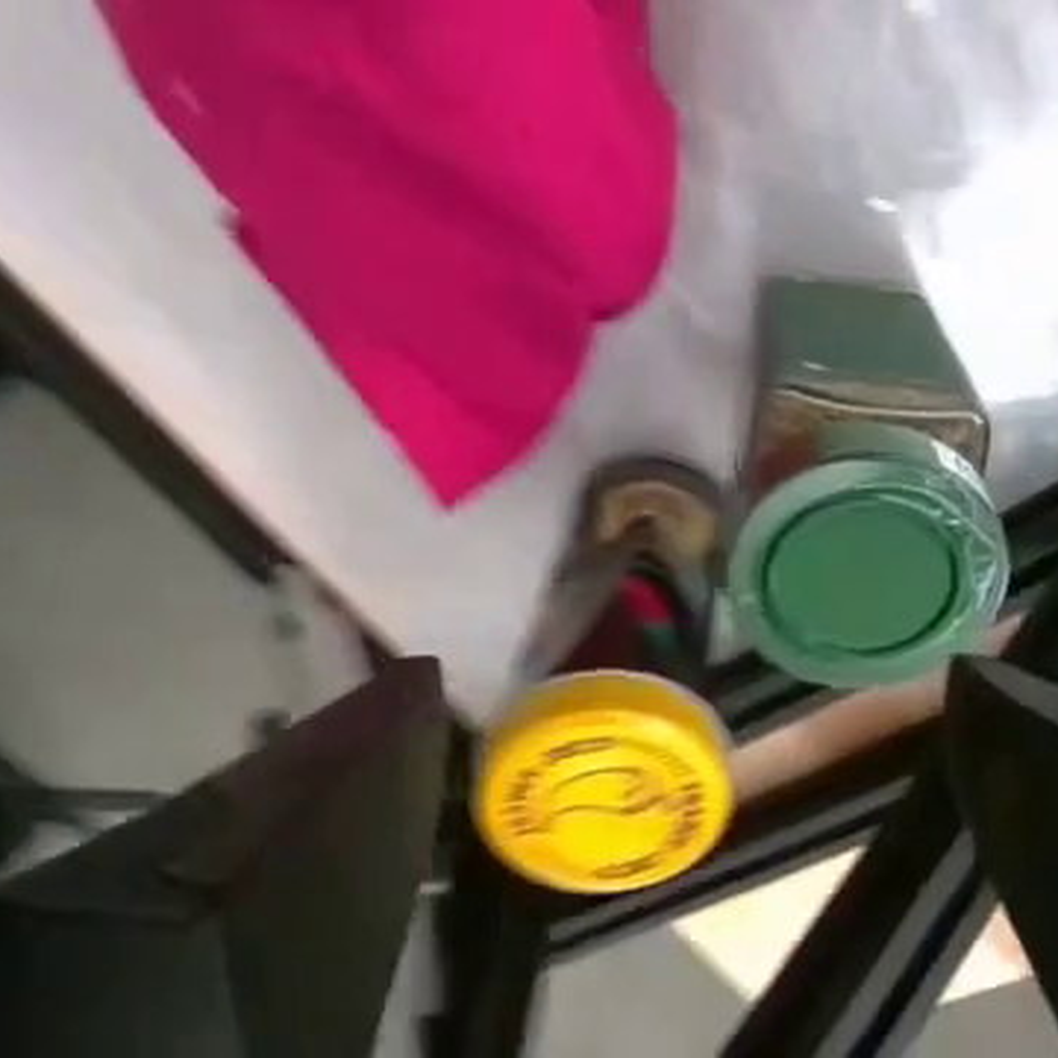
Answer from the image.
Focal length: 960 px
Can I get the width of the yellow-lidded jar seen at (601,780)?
about 52 millimetres

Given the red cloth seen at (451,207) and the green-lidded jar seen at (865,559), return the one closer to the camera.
the green-lidded jar

